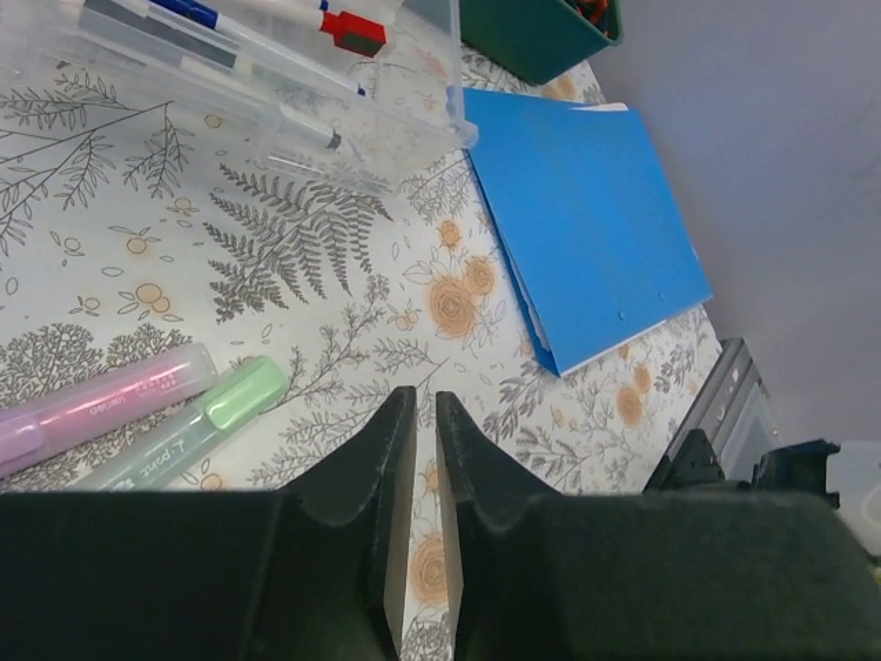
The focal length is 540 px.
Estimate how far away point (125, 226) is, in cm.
25.8
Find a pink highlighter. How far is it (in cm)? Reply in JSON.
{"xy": [97, 406], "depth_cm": 22.1}
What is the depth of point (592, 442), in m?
0.45
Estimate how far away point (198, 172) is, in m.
0.29
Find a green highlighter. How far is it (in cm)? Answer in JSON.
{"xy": [207, 420], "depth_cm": 24.8}
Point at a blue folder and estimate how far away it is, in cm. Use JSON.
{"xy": [585, 205], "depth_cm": 50.6}
